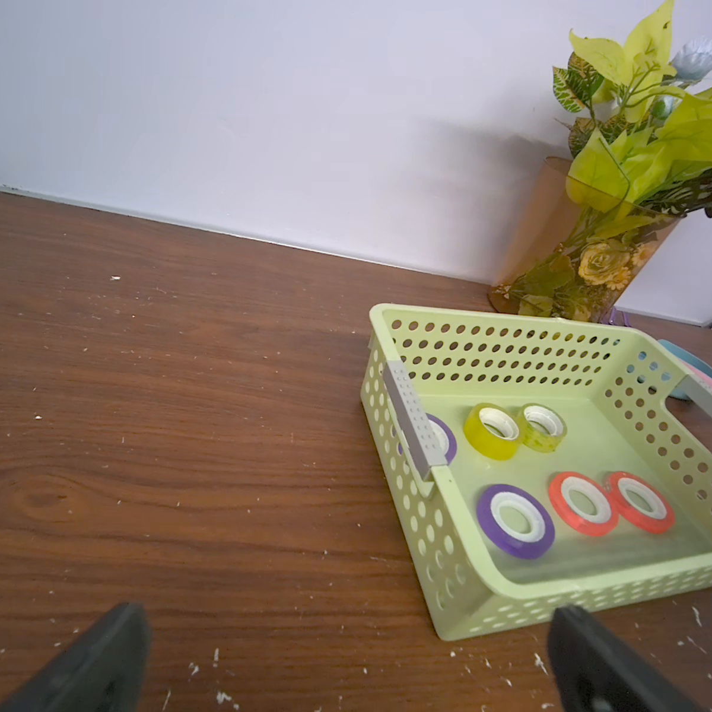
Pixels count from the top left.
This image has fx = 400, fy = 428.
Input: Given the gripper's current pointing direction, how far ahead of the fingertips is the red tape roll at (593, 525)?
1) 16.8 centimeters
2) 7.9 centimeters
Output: 1)
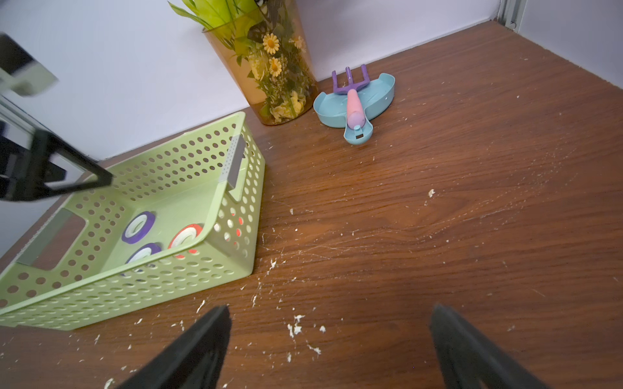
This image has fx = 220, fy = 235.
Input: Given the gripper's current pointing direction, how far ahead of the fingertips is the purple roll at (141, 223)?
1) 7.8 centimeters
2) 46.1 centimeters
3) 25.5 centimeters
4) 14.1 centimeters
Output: 3)
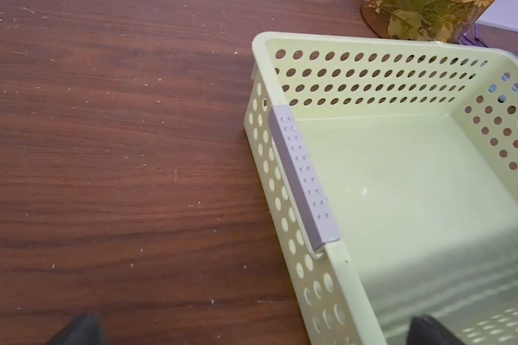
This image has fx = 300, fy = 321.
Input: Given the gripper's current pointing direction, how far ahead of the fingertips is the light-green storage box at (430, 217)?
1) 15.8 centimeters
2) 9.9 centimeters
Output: 1)
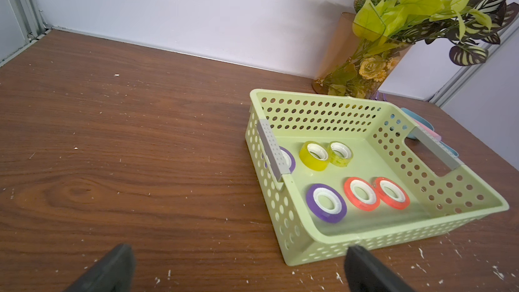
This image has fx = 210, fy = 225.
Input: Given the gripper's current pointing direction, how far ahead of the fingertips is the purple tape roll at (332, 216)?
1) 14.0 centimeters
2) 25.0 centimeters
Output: 1)
